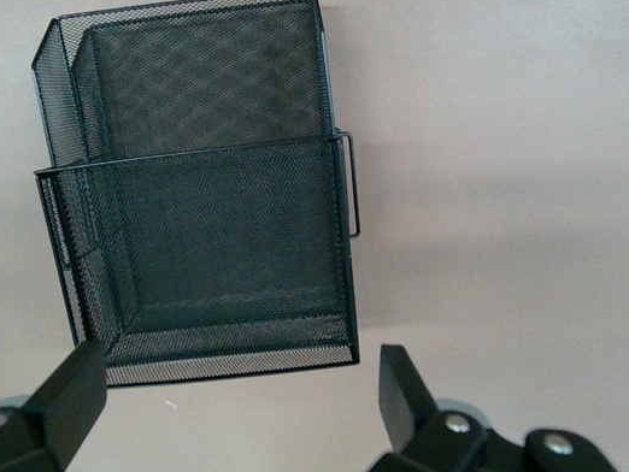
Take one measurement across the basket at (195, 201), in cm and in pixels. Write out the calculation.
Real size ~ 37.3 cm
Opposite edges: (175, 2), (220, 375)
Size in the image = sqrt((220 - 175)**2 + (375 - 2)**2) = 376 px
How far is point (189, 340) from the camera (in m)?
0.47
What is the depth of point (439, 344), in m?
0.55
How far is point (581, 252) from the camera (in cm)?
52.9
